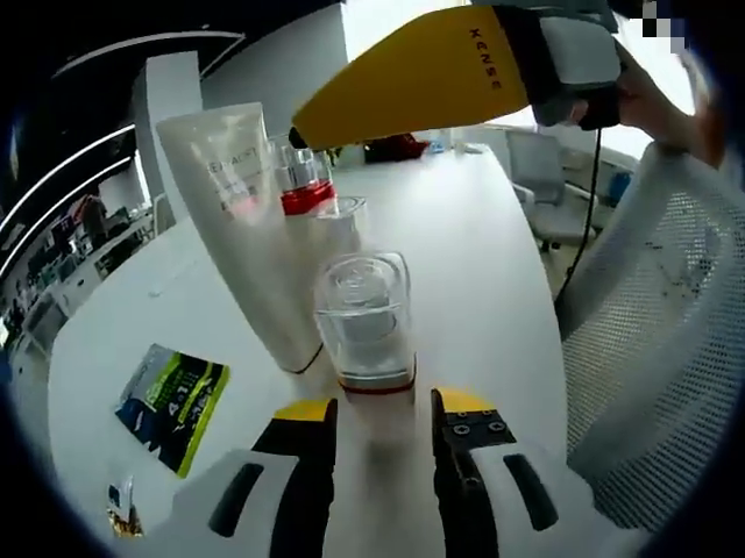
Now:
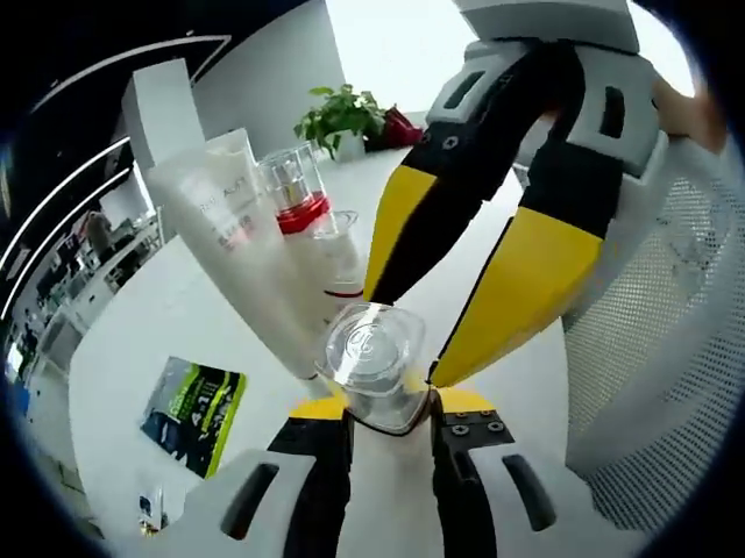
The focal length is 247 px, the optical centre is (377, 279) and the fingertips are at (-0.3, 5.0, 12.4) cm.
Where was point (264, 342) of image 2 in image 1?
[252, 326]
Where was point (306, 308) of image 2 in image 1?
[301, 295]
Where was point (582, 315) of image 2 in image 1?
[577, 329]
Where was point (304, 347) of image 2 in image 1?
[294, 335]
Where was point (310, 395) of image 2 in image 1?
[295, 394]
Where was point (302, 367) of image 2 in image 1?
[290, 358]
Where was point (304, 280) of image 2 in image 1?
[302, 265]
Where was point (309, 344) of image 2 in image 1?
[300, 333]
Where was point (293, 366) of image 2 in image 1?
[281, 356]
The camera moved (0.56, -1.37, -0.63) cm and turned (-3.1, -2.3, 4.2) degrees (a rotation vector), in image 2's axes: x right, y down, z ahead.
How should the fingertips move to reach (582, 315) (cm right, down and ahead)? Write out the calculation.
Same point in image 1: (577, 329)
Lens distortion: too large to triangulate
Estimated depth ≈ 16.6 cm
Right of the camera ≈ 18.8 cm
Down from the camera ≈ 3.3 cm
Offset = (right, down, depth) − fingertips = (18.8, 3.3, 16.6) − (-0.3, 5.0, 12.4) = (19.1, -1.7, 4.2) cm
Between the fingers? no
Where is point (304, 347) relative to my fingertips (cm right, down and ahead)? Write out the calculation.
Same point in image 1: (294, 335)
Lens distortion: small
Without the rotation = (294, 335) rotated by (3.1, 2.3, -4.2) degrees = (309, 326)
Disparity in y = 326 − 347 = -21 px
Pixels from centre = 326 − 279 = 47 px
Depth = (focal length × move down − pixels from centre × move ahead) ÷ disparity = (247 × (-1.37) − 47 × (-0.63)) ÷ (-21) = (-338.39 − (-29.61)) ÷ (-21) = -308.78 ÷ (-21) = 14.7 cm
Right of the camera ≈ -4.6 cm
Down from the camera ≈ 4.3 cm
Offset = (right, down, depth) − fingertips = (-4.6, 4.3, 14.7) − (-0.3, 5.0, 12.4) = (-4.3, -0.7, 2.3) cm
Between the fingers? no
